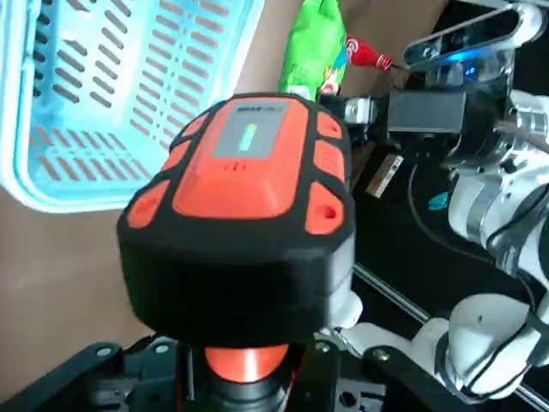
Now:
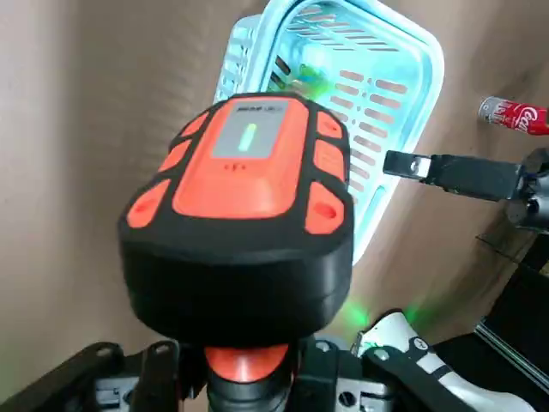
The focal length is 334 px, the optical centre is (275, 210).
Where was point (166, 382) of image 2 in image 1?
on the gripper
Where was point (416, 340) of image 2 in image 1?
hidden
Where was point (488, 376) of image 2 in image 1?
hidden
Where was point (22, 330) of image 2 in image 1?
out of view
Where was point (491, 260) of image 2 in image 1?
hidden
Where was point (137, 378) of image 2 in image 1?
on the gripper
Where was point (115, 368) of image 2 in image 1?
on the gripper
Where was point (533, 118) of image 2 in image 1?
[355, 50]
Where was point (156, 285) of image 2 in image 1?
on the gripper
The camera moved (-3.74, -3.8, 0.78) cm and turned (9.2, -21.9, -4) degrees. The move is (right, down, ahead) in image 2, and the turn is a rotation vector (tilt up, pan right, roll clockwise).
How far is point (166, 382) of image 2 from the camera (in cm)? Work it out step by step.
Same point in image 1: it moves with the camera, so can't triangulate
Estimated depth: about 9.2 cm
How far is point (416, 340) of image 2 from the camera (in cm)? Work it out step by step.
Same point in image 1: hidden, so can't triangulate
Estimated depth: about 88.3 cm
